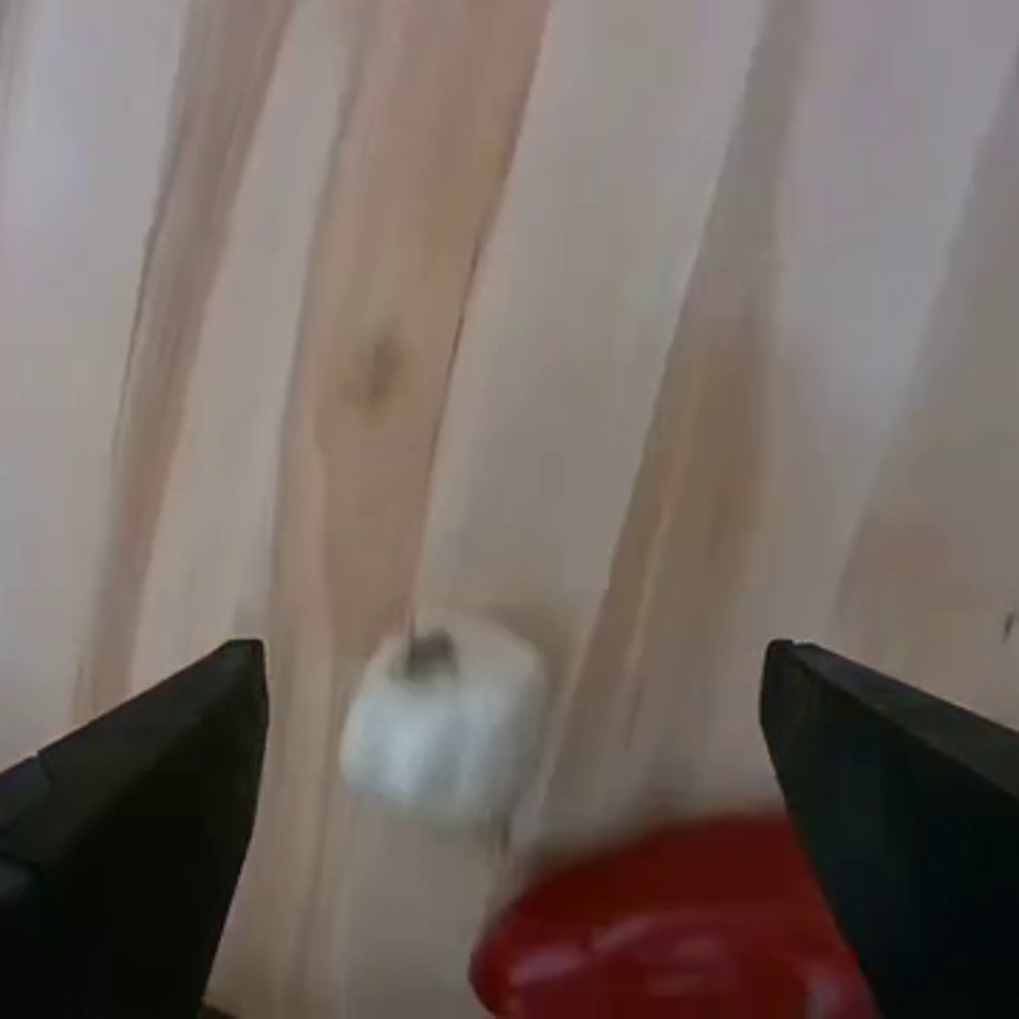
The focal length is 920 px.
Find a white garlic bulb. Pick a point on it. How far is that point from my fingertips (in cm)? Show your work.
Where the fingertips would meet: at (520, 678), depth ≈ 11.0 cm
White garlic bulb: at (442, 720), depth ≈ 17.7 cm
Forward = object depth − fingertip depth = 17.7 − 11.0 = 6.7 cm
Right of the fingertips ≈ -0.9 cm
Down from the fingertips ≈ 2.0 cm
Straight-line distance = √(forward² + right² + down²) = √(6.7² + (-0.9)² + 2.0²) = 7.0 cm
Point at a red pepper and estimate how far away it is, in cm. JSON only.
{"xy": [669, 921], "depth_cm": 18.4}
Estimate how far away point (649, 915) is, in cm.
18.7
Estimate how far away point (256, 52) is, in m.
0.213
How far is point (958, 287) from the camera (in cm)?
17.6
